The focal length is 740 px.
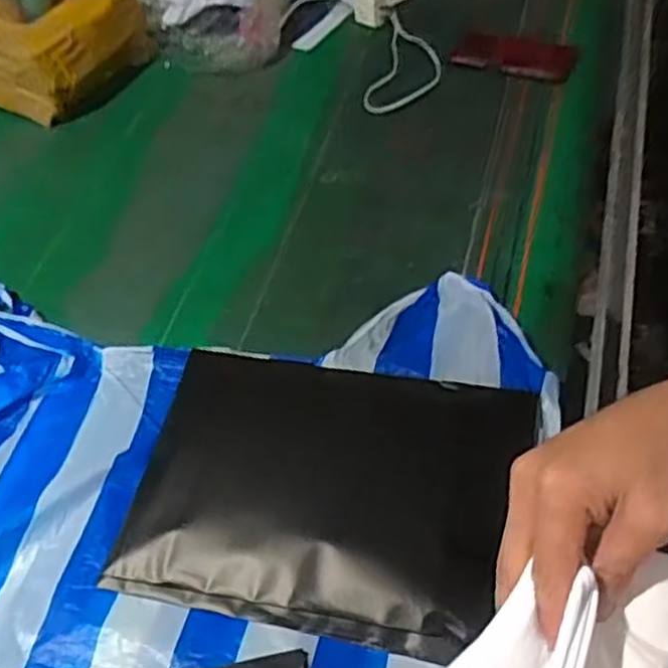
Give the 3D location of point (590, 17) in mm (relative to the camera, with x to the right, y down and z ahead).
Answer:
(452, -530, 1473)

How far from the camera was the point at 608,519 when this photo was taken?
0.335 metres

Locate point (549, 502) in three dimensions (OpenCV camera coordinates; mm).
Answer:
(99, 79, 332)

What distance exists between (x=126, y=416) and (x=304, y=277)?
0.889ft

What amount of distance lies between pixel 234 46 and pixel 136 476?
0.657 meters

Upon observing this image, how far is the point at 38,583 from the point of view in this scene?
619mm

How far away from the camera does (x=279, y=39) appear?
3.690 feet

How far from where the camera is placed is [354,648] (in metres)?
0.566

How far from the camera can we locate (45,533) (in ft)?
2.111

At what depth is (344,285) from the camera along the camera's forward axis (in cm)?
90.0

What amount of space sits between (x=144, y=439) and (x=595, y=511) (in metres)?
0.491

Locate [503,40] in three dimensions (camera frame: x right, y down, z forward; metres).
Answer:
(0.244, -0.398, 1.190)

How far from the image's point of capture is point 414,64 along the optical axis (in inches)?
44.29

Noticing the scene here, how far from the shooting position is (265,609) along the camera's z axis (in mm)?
579

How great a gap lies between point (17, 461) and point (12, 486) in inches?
1.01

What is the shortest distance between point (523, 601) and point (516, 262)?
0.567 m

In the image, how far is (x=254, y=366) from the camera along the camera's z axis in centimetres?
75.7
